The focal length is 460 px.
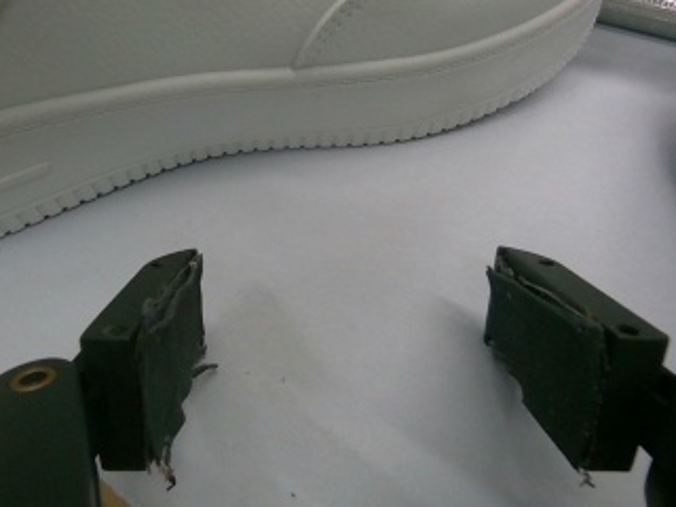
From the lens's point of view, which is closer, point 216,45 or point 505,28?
point 216,45

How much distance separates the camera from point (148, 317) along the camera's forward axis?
6.4 centimetres

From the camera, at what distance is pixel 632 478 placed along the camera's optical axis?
0.271 feet

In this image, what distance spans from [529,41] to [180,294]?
13.2 cm

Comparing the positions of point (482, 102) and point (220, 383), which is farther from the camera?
point (482, 102)

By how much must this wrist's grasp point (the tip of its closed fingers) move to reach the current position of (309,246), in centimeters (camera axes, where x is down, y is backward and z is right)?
(-0.8, -1.2, -0.9)

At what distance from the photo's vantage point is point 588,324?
0.213 feet

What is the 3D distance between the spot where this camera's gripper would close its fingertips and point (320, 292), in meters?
0.007

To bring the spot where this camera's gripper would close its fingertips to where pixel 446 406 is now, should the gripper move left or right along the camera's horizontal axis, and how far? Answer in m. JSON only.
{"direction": "right", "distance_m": 0.022}

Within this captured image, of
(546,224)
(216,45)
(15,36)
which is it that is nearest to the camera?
(15,36)

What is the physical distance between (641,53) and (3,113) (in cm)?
22.5

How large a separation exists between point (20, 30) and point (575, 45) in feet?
0.555

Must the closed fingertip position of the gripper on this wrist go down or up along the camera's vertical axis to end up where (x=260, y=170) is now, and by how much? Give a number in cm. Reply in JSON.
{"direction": "up", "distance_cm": 3.3}

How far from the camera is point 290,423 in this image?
9.5 cm

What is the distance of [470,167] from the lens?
146 millimetres

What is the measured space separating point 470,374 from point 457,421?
0.037ft

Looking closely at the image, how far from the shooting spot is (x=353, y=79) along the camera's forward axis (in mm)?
128

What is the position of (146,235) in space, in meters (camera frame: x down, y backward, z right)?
(-0.005, -0.124, -0.053)

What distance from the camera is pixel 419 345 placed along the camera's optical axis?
10.7cm

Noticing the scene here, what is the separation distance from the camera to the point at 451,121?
15.3cm

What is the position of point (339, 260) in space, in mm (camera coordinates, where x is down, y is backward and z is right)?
(2, -122, 0)

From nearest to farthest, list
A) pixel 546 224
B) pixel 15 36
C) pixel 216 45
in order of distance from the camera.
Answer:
pixel 15 36 < pixel 216 45 < pixel 546 224

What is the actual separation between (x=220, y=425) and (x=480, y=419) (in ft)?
0.177

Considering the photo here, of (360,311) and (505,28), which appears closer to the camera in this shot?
(360,311)

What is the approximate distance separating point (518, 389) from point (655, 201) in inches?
3.18

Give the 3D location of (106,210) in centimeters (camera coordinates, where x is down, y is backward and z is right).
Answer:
(-1.3, -13.0, -6.8)

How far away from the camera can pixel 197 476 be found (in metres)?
0.087
